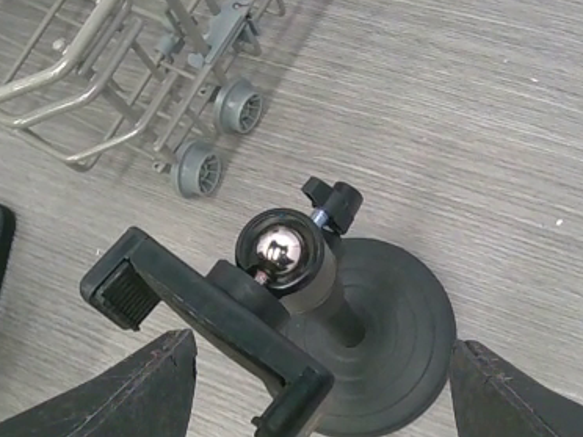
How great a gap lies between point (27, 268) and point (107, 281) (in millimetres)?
263

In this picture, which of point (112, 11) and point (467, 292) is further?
point (467, 292)

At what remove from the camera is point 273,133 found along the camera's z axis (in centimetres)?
39.6

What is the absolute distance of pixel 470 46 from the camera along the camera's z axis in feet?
1.267

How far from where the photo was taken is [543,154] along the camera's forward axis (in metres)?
0.353

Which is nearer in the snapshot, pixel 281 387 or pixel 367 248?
pixel 281 387

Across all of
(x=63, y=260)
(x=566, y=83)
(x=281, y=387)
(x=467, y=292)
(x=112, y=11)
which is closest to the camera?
(x=281, y=387)

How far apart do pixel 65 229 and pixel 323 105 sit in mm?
184

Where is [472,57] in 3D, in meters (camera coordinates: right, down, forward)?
(0.112, -0.099, 0.384)

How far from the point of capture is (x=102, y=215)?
0.404m

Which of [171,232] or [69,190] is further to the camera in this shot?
[69,190]

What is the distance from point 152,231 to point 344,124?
0.137 metres

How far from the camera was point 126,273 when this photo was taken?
0.560 ft

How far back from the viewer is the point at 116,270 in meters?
0.170

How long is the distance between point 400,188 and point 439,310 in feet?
0.260

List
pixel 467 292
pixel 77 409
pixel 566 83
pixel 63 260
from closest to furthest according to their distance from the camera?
pixel 77 409, pixel 467 292, pixel 566 83, pixel 63 260

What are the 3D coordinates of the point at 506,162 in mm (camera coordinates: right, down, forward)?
(126, -33, 356)

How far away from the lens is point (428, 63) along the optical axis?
0.389 m

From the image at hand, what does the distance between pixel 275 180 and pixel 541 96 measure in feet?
0.551

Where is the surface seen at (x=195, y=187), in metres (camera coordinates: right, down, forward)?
(-0.056, -0.018, 0.370)

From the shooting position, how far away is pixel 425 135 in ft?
1.224

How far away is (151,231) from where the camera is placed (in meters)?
0.392

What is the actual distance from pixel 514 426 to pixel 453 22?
347mm
